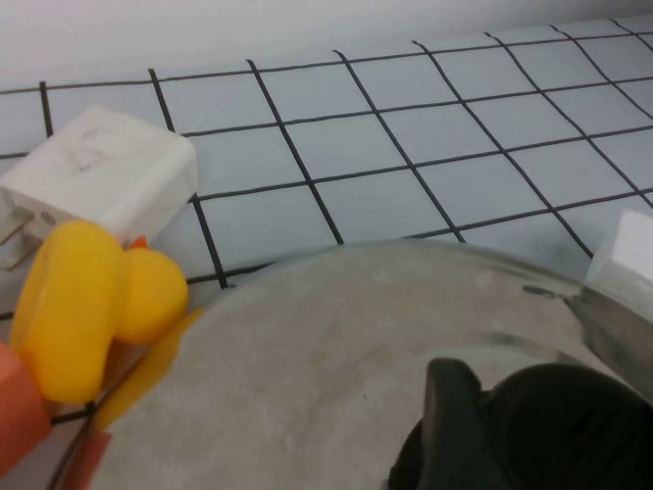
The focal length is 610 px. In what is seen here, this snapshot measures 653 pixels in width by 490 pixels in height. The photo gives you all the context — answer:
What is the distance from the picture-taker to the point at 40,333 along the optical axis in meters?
0.175

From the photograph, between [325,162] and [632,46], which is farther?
[632,46]

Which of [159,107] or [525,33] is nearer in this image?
[159,107]

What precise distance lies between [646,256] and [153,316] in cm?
18.3

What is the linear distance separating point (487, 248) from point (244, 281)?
0.349 feet

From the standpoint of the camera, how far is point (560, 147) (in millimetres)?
341

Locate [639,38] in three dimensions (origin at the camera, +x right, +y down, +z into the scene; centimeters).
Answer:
(23.2, -15.8, 45.4)

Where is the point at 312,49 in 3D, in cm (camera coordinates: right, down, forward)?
(-0.6, -12.5, 38.0)

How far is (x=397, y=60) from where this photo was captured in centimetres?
38.8

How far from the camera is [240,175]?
29.0 centimetres

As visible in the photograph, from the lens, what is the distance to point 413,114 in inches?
13.63

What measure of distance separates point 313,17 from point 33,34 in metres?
0.153

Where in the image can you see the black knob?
(562, 428)

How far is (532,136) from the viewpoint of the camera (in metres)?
0.345

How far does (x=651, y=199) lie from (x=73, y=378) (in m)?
0.282

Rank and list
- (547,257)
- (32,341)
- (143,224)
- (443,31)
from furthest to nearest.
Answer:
1. (443,31)
2. (547,257)
3. (143,224)
4. (32,341)

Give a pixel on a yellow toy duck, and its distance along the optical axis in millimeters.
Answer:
[92, 305], 183 millimeters

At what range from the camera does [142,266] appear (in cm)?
19.1

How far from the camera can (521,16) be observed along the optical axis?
1.400 ft
